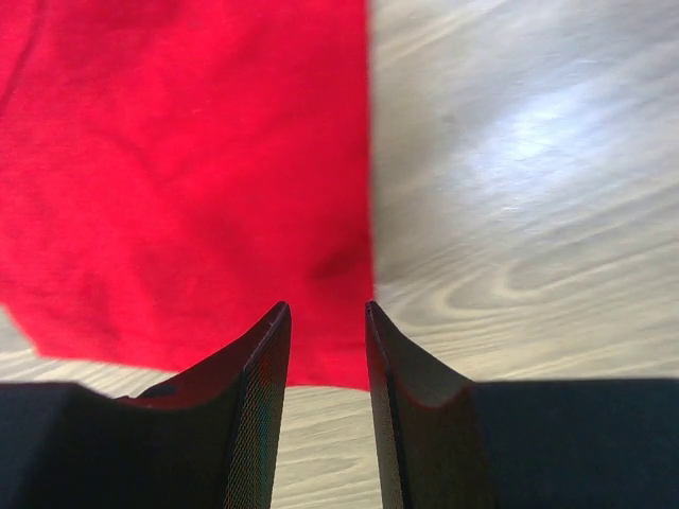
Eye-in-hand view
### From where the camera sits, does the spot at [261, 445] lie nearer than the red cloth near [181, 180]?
yes

